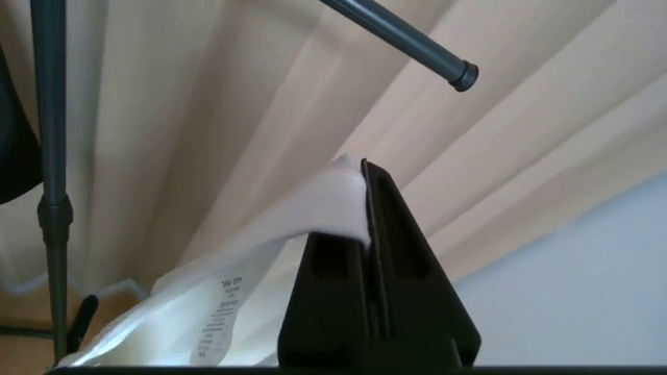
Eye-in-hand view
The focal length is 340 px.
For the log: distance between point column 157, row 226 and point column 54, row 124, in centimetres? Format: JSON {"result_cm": 57.7}
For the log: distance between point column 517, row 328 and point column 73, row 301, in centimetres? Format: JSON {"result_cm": 128.2}
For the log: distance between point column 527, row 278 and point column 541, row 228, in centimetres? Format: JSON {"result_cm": 16.4}
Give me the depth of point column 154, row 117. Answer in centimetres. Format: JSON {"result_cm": 56.0}
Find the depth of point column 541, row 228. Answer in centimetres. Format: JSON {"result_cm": 80.8}
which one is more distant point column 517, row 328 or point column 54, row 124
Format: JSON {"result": "point column 517, row 328"}
